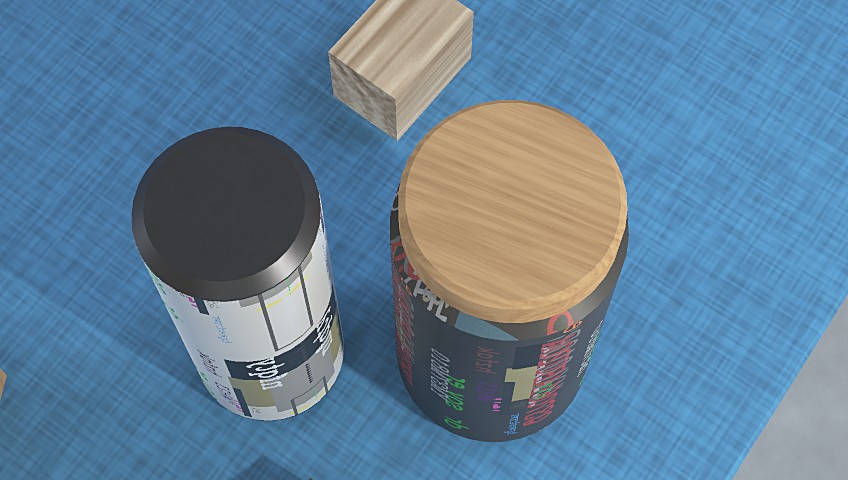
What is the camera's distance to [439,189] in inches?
15.70

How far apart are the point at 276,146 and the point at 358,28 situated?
0.456 ft

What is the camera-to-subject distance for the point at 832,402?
58.49 inches

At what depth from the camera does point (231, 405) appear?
0.504 metres

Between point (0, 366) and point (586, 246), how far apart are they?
242 mm

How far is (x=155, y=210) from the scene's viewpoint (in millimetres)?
403

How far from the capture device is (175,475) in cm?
51.0

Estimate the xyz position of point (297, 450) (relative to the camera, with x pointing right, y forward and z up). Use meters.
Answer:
(-0.045, 0.514, -0.074)

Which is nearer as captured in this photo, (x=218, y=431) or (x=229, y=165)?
(x=229, y=165)

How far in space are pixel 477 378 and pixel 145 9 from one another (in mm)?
233

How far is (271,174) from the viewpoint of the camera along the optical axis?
16.01 inches

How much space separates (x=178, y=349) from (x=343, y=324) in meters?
0.061

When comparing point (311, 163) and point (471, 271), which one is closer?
point (471, 271)

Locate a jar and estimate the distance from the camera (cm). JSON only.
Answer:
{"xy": [504, 265], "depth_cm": 39.0}

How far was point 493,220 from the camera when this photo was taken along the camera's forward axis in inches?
15.56

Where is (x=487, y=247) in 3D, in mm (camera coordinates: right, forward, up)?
(17, 392, -2)

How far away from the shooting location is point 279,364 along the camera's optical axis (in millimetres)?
457

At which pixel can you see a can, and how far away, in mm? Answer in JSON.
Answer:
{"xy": [243, 268], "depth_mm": 396}
